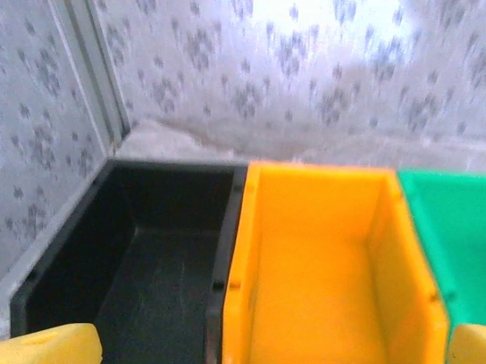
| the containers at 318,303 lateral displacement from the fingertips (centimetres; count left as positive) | -3.7 |
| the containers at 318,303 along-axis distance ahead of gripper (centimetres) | 15.5 |
